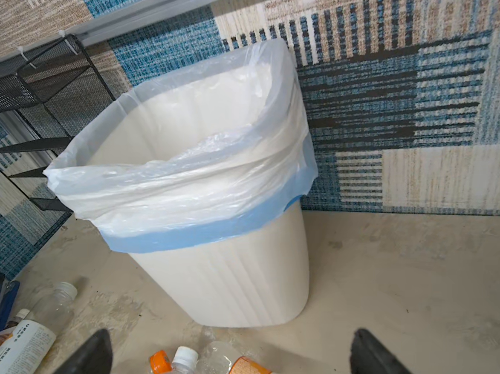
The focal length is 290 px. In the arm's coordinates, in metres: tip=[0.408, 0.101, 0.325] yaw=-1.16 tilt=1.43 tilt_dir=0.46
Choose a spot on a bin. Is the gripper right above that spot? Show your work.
Bin: pixel (227, 279)
Spot straight below the gripper: below the image
Offset right in the image ≈ -0.059 m
Offset up in the image ≈ 0.159 m
Image right, in the arm's axes = (cos(yaw), sin(yaw)) = (cos(-1.16), sin(-1.16)) = (0.399, -0.917)
Image up, in the arm's axes = (-sin(yaw), cos(yaw)) = (0.917, 0.399)
Move = offset right · image right + offset up · image up = -0.059 · (0.399, -0.917) + 0.159 · (0.917, 0.399) = (0.122, 0.118) m
New position = tip + move = (0.408, 0.101) + (0.122, 0.118) = (0.530, 0.219) m
Length of the move = √(0.122² + 0.118²) = 0.170 m
Lined up (within 0.02 m)? 0.170 ≥ 0.02, so no
